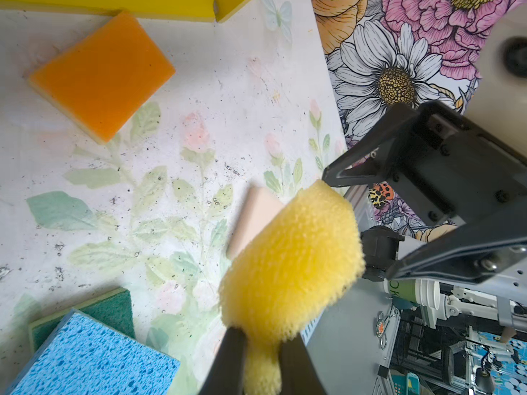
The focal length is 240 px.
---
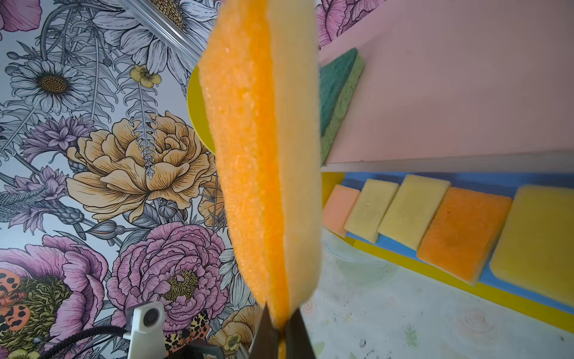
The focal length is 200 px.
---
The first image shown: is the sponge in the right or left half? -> left
